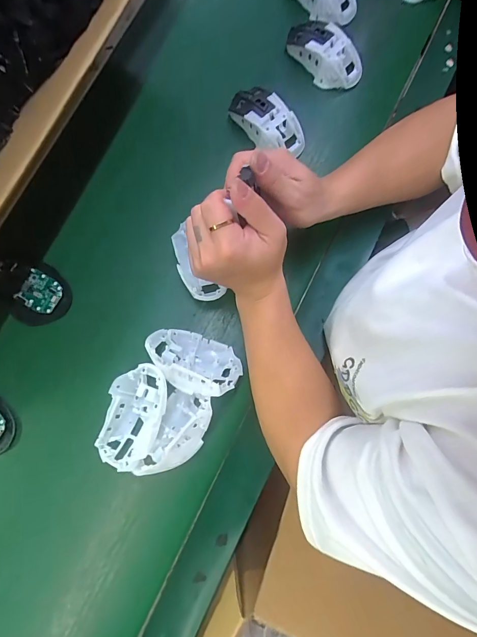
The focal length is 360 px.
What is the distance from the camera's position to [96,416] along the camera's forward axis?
0.439 meters

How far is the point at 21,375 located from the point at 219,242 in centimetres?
31.7

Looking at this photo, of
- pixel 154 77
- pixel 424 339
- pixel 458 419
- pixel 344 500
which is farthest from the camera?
pixel 154 77

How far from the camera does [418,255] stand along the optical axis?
0.294 metres

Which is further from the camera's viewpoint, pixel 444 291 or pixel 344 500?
pixel 344 500

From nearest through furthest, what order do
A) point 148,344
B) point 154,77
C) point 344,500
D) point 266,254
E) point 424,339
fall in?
point 424,339
point 344,500
point 266,254
point 148,344
point 154,77

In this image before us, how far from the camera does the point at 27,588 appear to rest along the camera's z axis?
16.25 inches

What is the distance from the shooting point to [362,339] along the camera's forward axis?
1.058 ft

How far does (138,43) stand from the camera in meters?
0.513

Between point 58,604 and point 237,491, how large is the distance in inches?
9.32

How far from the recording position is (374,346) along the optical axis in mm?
305

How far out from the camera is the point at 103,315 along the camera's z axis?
0.453 m

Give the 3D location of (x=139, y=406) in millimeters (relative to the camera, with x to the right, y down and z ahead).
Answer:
(-117, 103, 423)

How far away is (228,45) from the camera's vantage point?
21.87 inches

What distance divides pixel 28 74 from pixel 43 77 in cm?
1.6

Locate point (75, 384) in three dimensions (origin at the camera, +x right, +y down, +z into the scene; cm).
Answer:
(-20.1, 8.1, 44.1)

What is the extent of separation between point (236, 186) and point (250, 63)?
38.9cm

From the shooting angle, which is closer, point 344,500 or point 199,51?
point 344,500

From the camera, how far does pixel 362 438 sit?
0.297 meters

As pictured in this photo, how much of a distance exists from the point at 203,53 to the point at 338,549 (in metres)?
0.644

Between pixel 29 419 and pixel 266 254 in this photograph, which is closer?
pixel 266 254

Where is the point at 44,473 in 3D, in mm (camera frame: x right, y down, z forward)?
(-231, 185, 426)

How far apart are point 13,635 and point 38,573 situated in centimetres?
6.8
